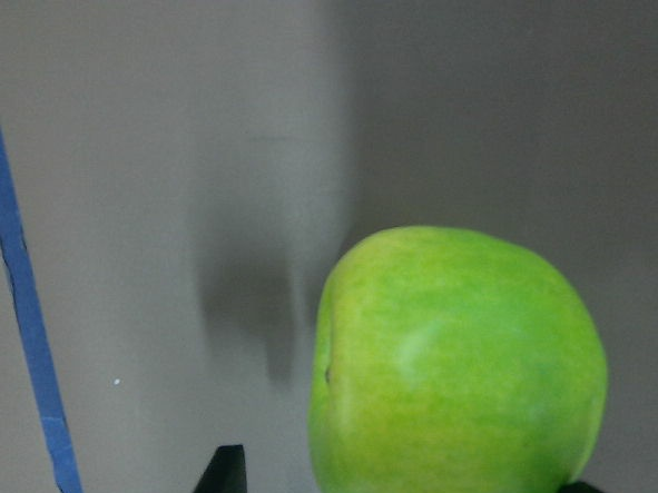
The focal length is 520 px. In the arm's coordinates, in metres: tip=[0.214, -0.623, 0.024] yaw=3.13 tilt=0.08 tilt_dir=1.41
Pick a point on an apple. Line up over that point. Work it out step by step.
Apple: at (458, 378)
Going straight down, the gripper lands at: (399, 454)
Error right in the picture ≈ 0.014 m
Error up in the picture ≈ 0.033 m
Picture right, in the arm's axes = (cos(yaw), sin(yaw)) = (cos(3.13), sin(3.13)) = (-1.000, 0.012)
Picture up, in the arm's axes = (-sin(yaw), cos(yaw)) = (-0.012, -1.000)
Move = error right × picture right + error up × picture up = 0.014 × (-1.000, 0.012) + 0.033 × (-0.012, -1.000) = (-0.014, -0.033) m
Goal = tip + move = (0.214, -0.623) + (-0.014, -0.033) = (0.200, -0.656) m
Distance to move = √((-0.014)² + (-0.033)²) = 0.036 m
Lined up before moving (within 0.02 m)? 0.036 ≥ 0.02, so no
